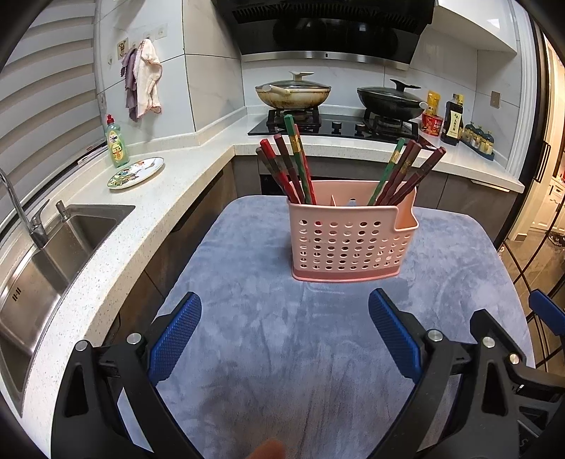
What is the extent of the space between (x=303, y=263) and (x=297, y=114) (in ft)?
2.51

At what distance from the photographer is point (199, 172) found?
520 millimetres

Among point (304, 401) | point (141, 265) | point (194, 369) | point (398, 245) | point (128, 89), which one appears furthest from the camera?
point (128, 89)

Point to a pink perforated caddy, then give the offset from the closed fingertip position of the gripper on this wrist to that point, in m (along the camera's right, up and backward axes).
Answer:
(348, 240), offset (0.086, 0.019, -0.148)

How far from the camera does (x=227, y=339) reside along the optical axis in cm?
26.4

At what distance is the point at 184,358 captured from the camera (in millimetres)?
238

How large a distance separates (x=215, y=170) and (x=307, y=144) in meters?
0.29

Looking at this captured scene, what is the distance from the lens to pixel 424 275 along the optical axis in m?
0.32

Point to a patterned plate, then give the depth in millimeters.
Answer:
[136,173], 550 millimeters

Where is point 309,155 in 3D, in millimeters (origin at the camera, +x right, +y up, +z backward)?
(84, 237, -669)

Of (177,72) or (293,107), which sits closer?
(177,72)

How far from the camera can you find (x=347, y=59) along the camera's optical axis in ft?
2.66

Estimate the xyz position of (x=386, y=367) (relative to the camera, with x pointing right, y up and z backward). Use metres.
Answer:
(0.132, -0.177, -0.214)

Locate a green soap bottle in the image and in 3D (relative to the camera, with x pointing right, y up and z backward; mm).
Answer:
(117,141), at (-644, 338, -608)

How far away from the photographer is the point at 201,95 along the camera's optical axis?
0.65 metres

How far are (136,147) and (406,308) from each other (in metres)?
1.03

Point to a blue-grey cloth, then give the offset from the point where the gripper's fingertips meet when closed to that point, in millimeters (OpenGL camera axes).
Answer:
(283, 371), offset (0, -142, -98)

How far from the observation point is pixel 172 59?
493 mm

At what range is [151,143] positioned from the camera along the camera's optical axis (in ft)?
2.31

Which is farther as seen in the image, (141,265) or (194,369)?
(141,265)

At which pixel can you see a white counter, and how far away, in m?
(170, 198), 0.429 m

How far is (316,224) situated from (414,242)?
0.829 feet

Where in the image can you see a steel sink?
[46,261]
